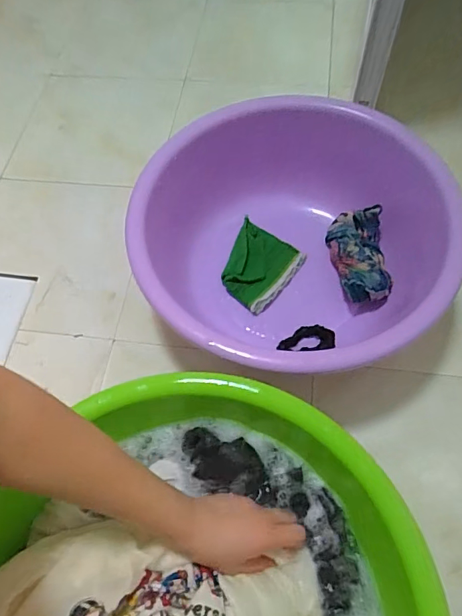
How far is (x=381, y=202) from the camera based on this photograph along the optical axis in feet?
2.247

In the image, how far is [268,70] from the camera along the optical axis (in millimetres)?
990

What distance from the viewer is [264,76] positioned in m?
0.984

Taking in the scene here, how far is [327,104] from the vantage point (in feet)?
2.188

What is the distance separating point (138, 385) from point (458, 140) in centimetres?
69.1

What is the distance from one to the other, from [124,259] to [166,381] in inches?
12.27

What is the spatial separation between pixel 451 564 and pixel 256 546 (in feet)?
0.827

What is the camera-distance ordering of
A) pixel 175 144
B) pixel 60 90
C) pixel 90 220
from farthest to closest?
pixel 60 90 > pixel 90 220 > pixel 175 144

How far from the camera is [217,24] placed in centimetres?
102.8

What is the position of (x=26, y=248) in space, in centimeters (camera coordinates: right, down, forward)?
(-34.7, -10.2, 77.3)

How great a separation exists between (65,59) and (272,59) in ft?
1.500

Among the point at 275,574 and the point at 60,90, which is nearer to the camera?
the point at 275,574

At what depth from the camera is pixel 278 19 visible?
1.012 metres

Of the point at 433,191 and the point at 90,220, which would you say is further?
the point at 90,220

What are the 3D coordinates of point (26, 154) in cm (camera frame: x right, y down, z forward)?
(-39.3, -29.5, 87.7)

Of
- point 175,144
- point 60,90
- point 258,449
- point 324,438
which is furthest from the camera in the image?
point 60,90

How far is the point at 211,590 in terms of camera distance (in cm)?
42.9

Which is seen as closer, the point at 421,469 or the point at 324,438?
the point at 324,438

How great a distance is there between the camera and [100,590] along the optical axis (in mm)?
405

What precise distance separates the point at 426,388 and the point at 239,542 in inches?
13.39

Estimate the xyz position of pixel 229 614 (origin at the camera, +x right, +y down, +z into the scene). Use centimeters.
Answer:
(-0.1, 28.7, 42.6)

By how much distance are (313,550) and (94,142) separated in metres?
0.798

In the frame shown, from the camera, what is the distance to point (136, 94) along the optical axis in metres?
0.972
